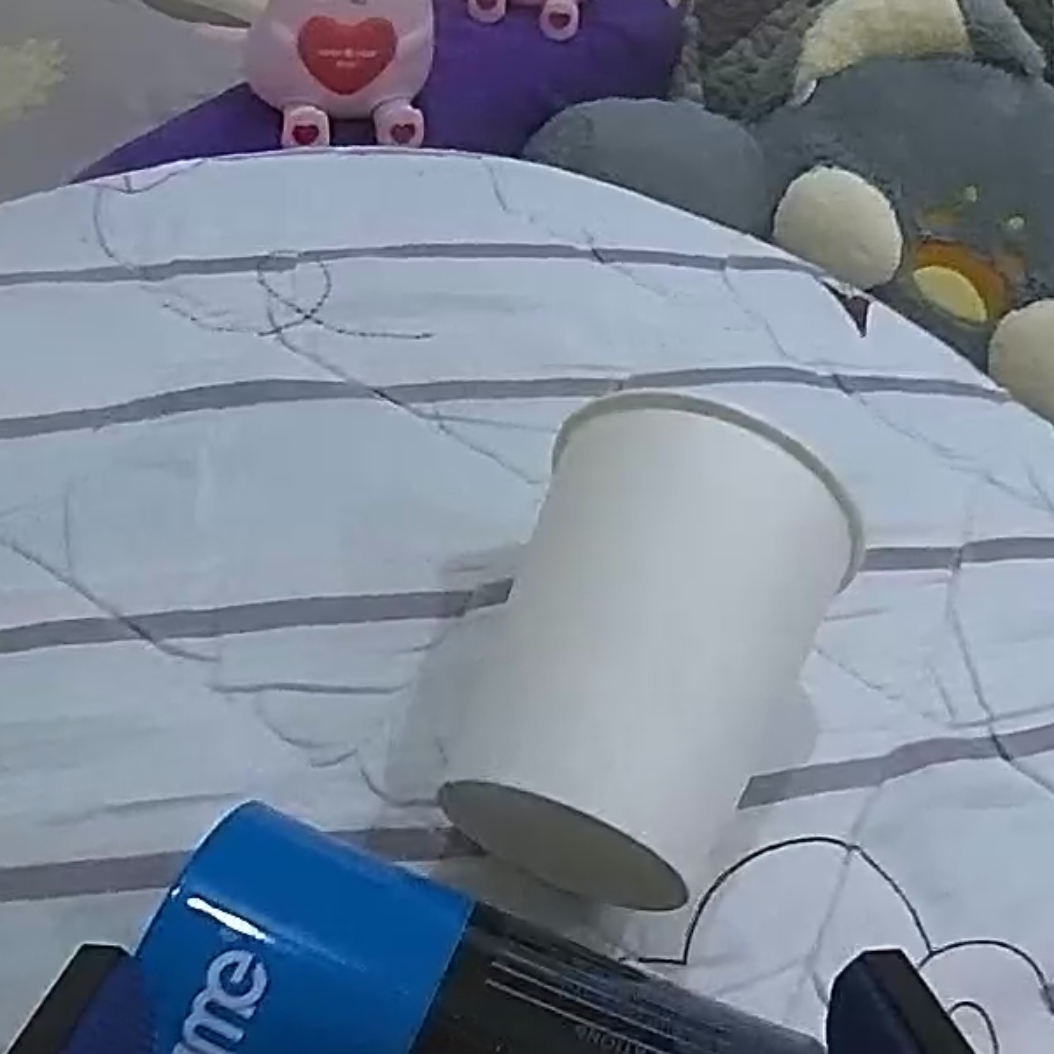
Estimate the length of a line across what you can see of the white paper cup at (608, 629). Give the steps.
Actual span ≈ 5.6 cm
Opposite edges: (515, 584), (779, 711)
Span in the image = √((779 - 515)² + (711 - 584)²) = 293 px
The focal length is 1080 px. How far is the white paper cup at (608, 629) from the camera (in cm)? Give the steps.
Distance from the camera = focal length × actual span / span in the image = 1080 × 5.6 / 293 = 20.6 cm
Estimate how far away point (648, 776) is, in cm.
18.5
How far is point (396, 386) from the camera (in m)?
0.287
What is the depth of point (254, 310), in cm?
29.5
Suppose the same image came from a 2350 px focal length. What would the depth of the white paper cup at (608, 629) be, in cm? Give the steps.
Distance from the camera = focal length × actual span / span in the image = 2350 × 5.6 / 293 = 44.9 cm
